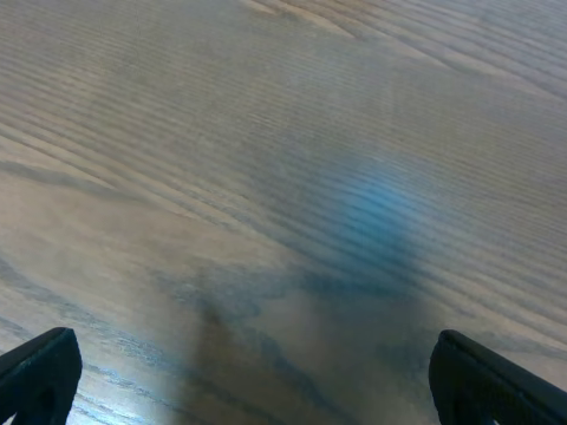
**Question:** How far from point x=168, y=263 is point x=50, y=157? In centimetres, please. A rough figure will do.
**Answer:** 10cm

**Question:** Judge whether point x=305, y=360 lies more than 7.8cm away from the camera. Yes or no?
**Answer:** yes

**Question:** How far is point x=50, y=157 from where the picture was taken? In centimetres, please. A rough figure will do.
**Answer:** 21cm

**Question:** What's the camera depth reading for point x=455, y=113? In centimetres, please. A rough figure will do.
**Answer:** 27cm

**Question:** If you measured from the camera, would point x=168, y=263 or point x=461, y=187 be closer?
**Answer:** point x=168, y=263

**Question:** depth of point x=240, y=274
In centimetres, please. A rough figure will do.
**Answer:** 20cm

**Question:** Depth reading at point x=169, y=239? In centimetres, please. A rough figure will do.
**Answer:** 20cm

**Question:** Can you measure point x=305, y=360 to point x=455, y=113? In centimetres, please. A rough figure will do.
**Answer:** 19cm

